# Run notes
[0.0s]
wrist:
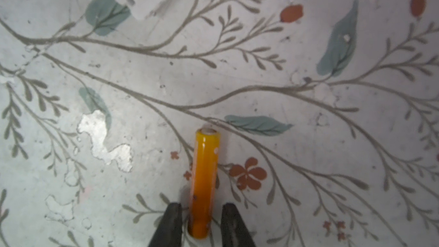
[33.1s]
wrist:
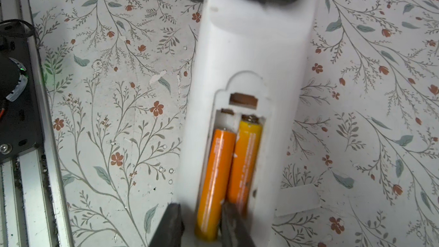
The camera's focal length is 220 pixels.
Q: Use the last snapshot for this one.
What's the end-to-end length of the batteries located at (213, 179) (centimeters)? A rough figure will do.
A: Roughly 5 cm at its longest.
